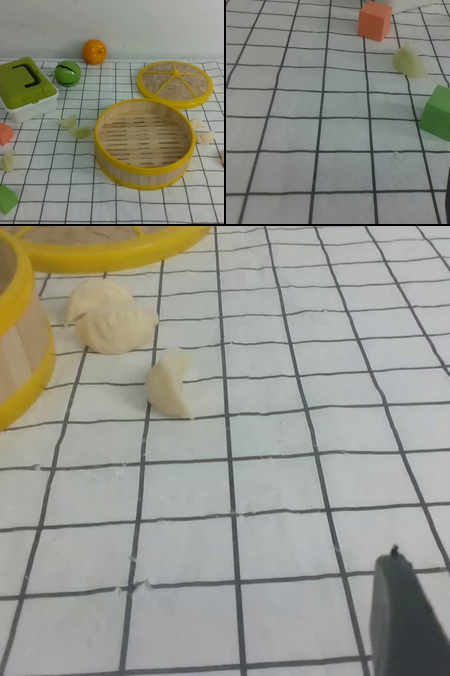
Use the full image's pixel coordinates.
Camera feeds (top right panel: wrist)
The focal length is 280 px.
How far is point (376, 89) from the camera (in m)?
0.313
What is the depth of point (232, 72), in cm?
30.2
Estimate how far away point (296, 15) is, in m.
0.405
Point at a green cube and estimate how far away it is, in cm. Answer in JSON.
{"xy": [444, 112], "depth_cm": 25.4}
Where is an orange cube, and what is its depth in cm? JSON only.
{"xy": [374, 21], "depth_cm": 36.6}
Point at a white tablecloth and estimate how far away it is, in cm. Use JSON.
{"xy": [272, 130], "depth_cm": 25.4}
